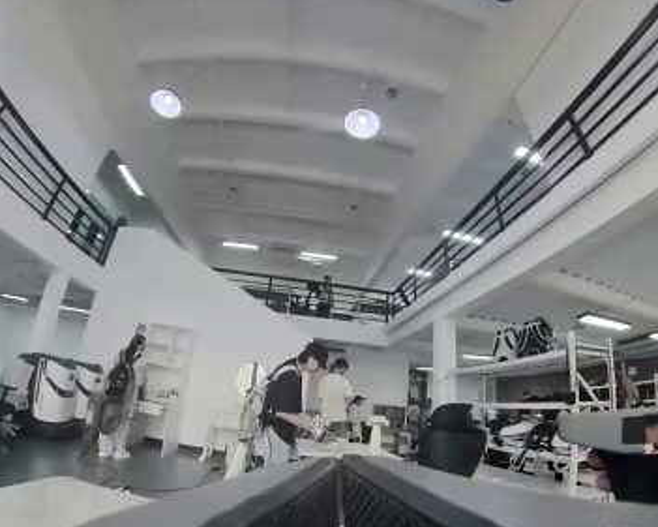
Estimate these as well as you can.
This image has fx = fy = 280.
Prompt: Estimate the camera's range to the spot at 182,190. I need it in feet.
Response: about 22.8 ft

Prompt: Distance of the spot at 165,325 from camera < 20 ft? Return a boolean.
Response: true

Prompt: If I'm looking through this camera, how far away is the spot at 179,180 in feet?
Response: about 22.0 ft

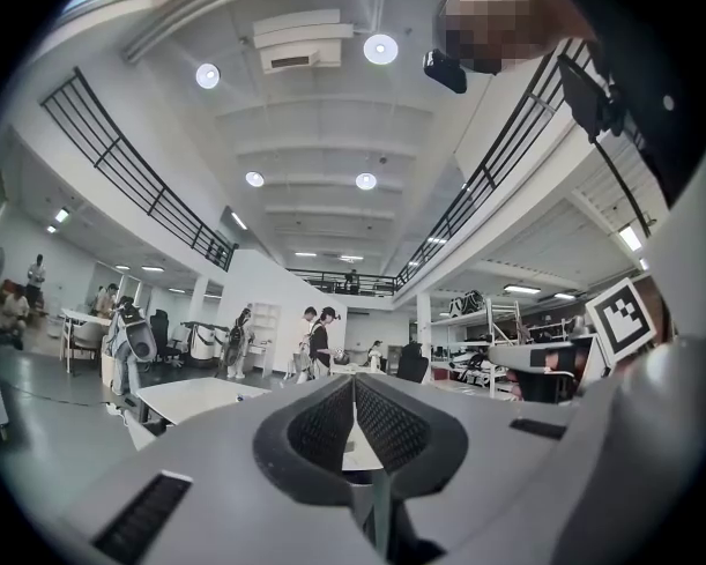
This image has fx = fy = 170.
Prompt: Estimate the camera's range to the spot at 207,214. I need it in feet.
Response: about 12.9 ft

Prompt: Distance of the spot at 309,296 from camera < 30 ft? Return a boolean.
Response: true

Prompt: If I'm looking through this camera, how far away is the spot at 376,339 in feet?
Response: about 20.3 ft

